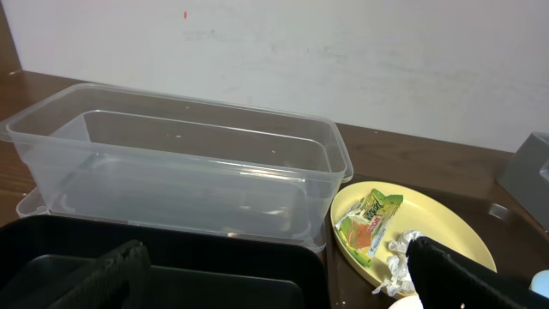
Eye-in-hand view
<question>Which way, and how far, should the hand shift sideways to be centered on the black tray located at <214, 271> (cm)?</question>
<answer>5.8 cm left</answer>
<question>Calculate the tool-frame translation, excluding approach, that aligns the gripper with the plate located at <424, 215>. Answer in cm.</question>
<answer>19.8 cm right; 16.4 cm down</answer>
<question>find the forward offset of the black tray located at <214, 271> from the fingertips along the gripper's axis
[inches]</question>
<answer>4.6 in</answer>
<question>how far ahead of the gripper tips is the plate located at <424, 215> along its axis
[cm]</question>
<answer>22.7 cm</answer>
